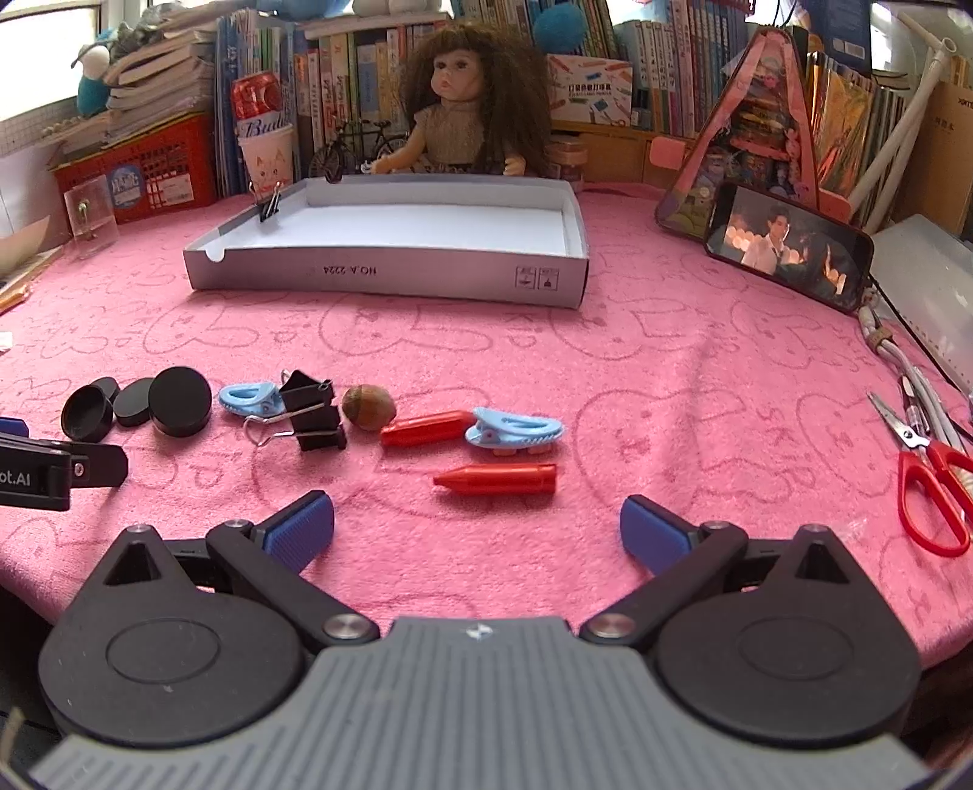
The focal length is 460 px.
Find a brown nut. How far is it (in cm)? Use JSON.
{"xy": [367, 408], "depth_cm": 18.6}
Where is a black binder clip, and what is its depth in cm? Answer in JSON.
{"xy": [309, 411], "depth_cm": 17.3}
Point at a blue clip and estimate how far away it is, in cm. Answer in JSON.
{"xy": [247, 397], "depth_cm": 19.7}
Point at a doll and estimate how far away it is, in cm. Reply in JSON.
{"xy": [464, 103], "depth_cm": 45.3}
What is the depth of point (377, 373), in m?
0.230
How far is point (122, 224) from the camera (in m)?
0.554
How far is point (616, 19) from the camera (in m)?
0.483
